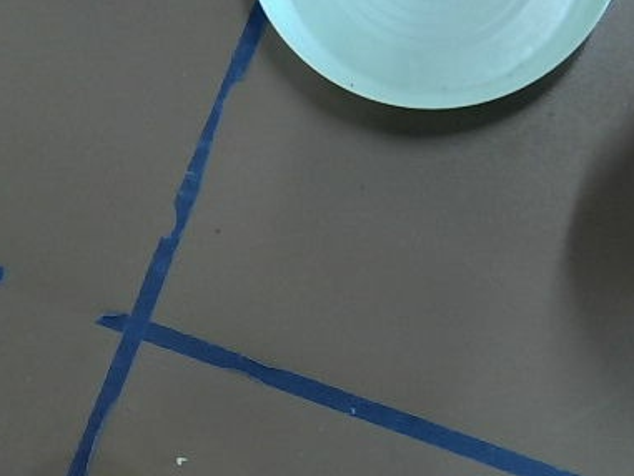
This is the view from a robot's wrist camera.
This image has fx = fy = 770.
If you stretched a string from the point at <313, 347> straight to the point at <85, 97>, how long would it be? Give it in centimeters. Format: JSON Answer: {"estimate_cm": 17.2}
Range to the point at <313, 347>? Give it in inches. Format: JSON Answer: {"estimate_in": 14.5}
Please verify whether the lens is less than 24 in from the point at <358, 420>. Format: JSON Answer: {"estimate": true}
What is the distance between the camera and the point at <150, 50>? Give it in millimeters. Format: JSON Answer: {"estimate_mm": 404}
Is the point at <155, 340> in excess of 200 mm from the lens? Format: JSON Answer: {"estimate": true}
